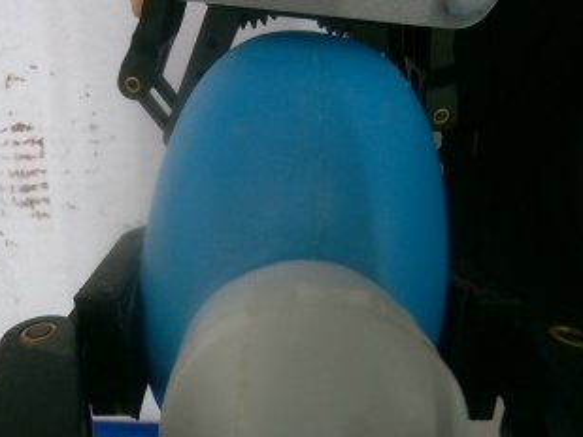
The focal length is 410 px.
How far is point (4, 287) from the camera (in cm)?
34.5
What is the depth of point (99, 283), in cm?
7.5
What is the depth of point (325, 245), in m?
0.064
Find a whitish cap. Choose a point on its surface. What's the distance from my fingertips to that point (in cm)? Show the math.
Where the fingertips would meet: pixel (270, 253), depth ≈ 11.4 cm
Whitish cap: pixel (314, 368), depth ≈ 4.8 cm
Forward = object depth - fingertip depth = 4.8 - 11.4 = -6.6 cm
Right of the fingertips ≈ 0.0 cm
Down from the fingertips ≈ 0.9 cm
Straight-line distance = √(forward² + right² + down²) = √((-6.6)² + 0.0² + 0.9²) = 6.7 cm
